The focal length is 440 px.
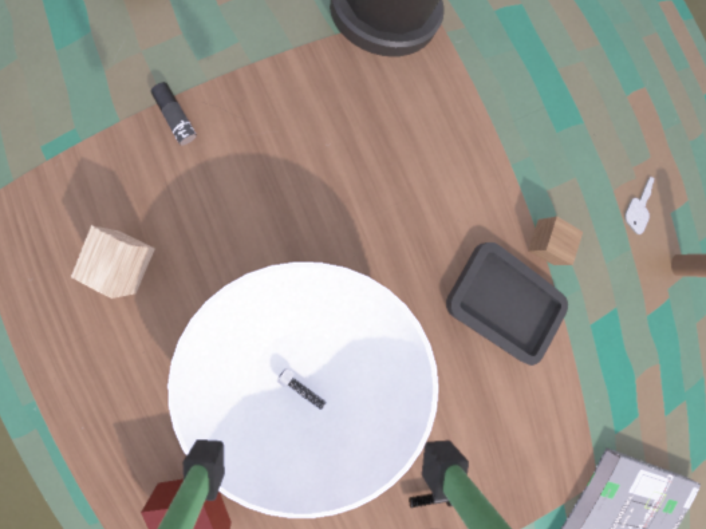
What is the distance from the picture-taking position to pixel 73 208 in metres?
0.285

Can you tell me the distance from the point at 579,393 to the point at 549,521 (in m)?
0.130

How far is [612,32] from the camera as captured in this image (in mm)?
357

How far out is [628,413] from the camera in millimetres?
358

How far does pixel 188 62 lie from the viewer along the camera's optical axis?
299mm

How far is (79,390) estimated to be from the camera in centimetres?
28.6

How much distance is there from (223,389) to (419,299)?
0.155m

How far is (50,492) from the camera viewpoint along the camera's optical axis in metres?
0.280

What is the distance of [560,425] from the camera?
1.129ft

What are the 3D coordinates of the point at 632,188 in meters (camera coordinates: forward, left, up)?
(0.356, -0.264, 0.071)

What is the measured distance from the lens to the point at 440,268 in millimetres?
326

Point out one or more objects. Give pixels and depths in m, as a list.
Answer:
- tray [507,303]: 0.331 m
- bolt [300,389]: 0.298 m
- bowl [328,356]: 0.310 m
- battery [173,113]: 0.283 m
- block [111,263]: 0.245 m

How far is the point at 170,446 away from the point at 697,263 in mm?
482

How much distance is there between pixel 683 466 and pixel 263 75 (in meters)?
0.586

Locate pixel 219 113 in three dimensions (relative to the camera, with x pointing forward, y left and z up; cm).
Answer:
(30.2, 9.6, 11.2)
